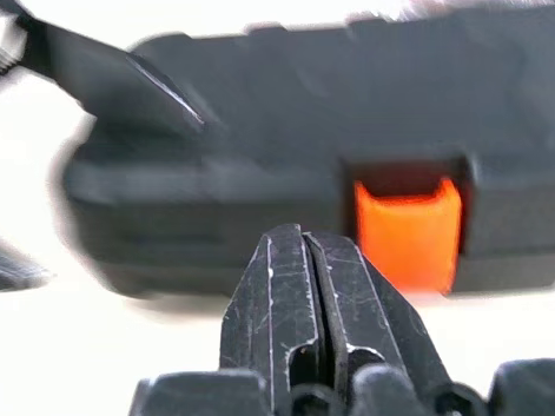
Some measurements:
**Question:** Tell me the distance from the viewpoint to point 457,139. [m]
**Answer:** About 0.139 m.

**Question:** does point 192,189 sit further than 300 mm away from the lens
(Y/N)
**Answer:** N.

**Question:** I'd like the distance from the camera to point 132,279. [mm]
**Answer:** About 159 mm.

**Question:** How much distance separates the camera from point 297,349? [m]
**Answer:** About 0.060 m.

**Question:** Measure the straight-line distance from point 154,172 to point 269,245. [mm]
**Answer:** About 74 mm.

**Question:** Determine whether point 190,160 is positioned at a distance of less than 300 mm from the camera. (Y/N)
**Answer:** Y.

